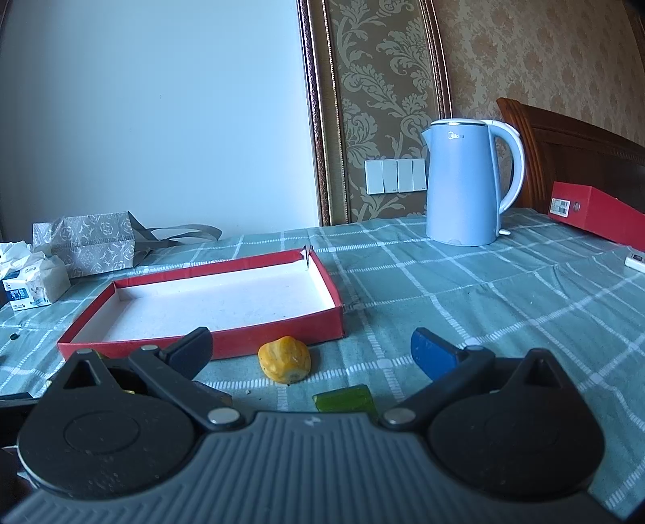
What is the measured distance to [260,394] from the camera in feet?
0.72

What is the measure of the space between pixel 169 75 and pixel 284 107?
0.35 metres

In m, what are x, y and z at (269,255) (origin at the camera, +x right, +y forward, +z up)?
(-0.059, 0.432, 0.001)

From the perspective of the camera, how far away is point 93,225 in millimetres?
493

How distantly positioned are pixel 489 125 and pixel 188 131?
0.73m

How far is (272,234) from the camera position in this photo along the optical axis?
0.67m

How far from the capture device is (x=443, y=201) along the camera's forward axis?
0.50m

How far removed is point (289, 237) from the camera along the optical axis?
0.64 meters

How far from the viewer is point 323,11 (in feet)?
1.93

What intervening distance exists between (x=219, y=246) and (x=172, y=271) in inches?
8.06

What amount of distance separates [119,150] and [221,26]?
465 millimetres

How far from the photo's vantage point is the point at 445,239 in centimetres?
51.0

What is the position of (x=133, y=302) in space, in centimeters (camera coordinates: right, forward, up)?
(-26.3, 38.7, -6.8)

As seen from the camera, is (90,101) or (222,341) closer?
(222,341)

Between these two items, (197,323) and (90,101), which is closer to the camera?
(197,323)

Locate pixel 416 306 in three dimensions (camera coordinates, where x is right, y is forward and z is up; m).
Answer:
(0.119, 0.324, -0.056)

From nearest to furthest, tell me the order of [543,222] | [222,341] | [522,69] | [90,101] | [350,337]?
[222,341]
[350,337]
[543,222]
[90,101]
[522,69]

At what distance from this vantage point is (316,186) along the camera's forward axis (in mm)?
730

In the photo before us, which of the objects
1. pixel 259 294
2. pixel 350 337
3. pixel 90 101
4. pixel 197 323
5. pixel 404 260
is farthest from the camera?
pixel 90 101

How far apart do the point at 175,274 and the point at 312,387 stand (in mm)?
289

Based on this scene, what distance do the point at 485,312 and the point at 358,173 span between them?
533 millimetres

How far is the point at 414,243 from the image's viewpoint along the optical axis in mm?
523

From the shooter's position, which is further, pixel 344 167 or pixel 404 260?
pixel 344 167
